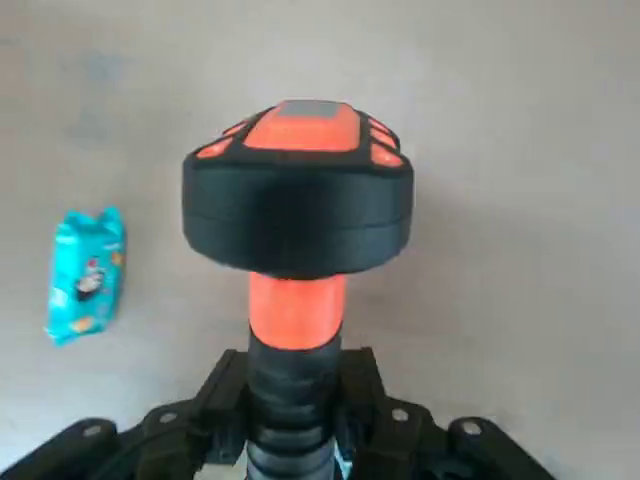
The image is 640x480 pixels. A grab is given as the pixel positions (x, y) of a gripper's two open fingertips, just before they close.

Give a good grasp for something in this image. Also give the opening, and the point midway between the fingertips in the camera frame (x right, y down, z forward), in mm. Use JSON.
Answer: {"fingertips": [[53, 247], [127, 294]], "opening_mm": 80, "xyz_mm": [-218, 25, 362]}

